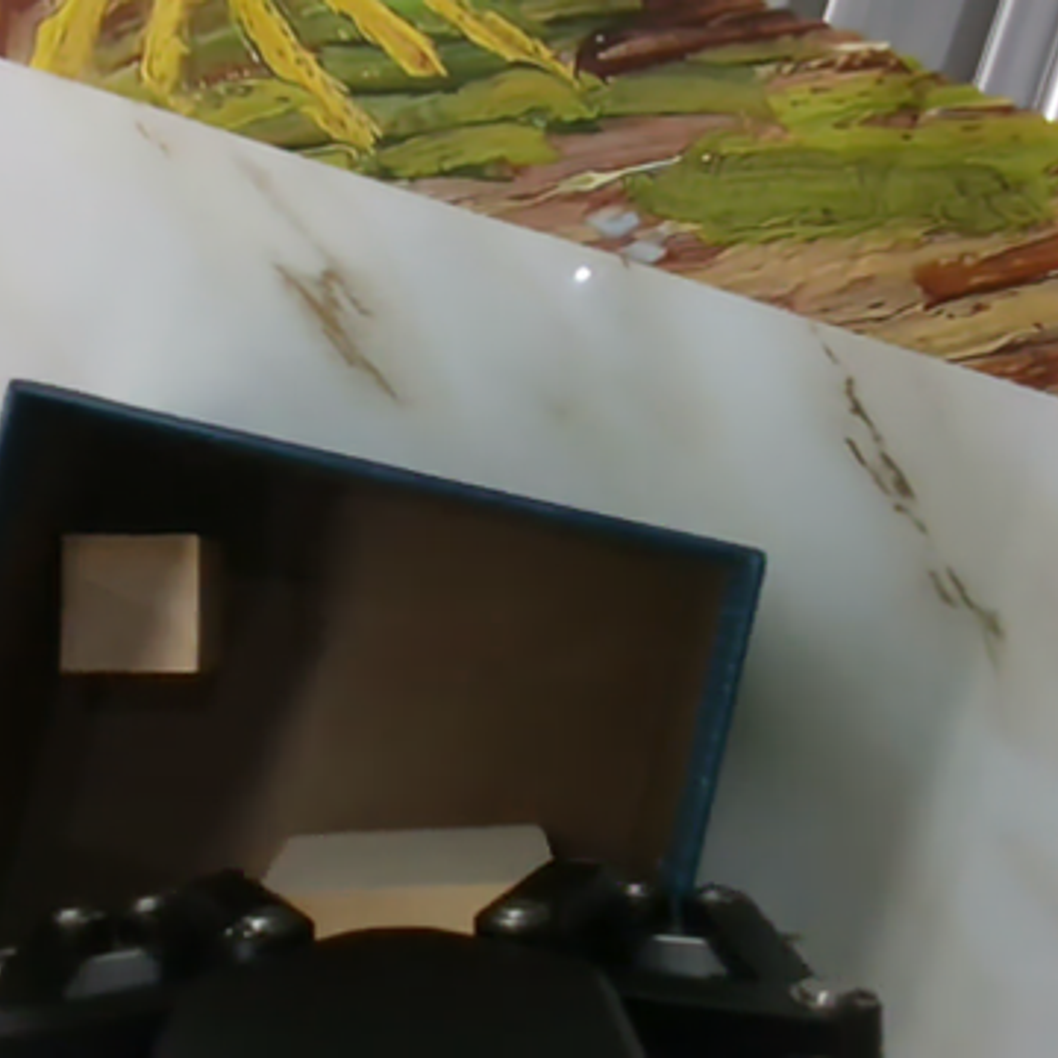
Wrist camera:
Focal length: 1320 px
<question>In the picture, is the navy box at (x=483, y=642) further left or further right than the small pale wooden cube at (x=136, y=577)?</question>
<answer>right</answer>
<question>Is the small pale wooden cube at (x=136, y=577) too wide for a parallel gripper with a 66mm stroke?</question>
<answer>Nope.</answer>
